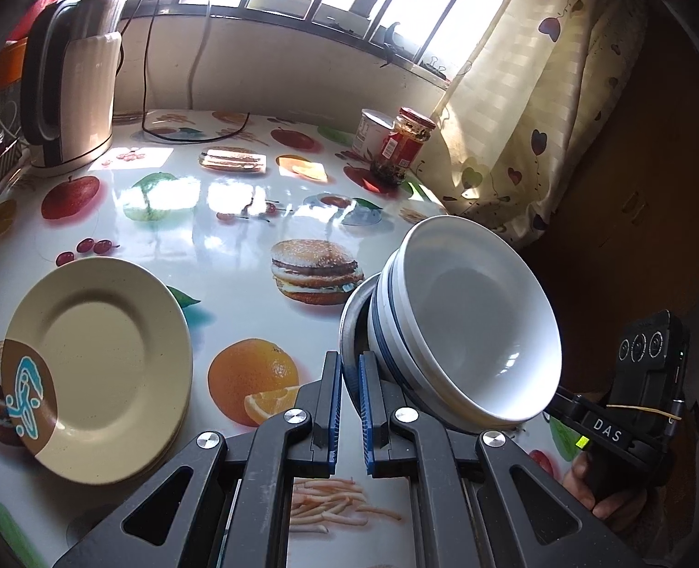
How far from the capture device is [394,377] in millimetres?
105

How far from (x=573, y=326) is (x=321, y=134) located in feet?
3.302

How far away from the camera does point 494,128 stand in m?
0.485

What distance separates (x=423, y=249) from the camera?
0.143 meters

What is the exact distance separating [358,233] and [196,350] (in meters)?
0.228

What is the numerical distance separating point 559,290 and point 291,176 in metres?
0.971

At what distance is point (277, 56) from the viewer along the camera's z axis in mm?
417

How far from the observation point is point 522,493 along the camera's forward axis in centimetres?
4.7

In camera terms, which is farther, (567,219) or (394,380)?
(567,219)

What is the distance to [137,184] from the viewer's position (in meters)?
0.238

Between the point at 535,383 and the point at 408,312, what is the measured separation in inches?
3.62

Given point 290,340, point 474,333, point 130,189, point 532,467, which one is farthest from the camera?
point 130,189

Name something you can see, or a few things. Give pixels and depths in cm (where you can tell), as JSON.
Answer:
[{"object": "curtain", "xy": [511, 117], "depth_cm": 45.8}, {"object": "table", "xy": [241, 255], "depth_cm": 24.2}, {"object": "metal bowl", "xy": [353, 322], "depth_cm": 13.1}, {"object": "electric kettle", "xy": [70, 81]}, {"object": "red-labelled jar", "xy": [404, 143], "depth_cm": 40.7}, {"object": "cable", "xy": [185, 141]}]

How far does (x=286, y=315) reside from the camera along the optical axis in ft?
0.730

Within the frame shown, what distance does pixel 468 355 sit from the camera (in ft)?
0.493

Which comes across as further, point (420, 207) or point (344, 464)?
point (420, 207)

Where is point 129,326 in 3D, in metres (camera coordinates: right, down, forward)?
(-0.139, 0.026, 0.137)

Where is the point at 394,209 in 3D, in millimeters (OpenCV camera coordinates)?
(68, -114, 416)
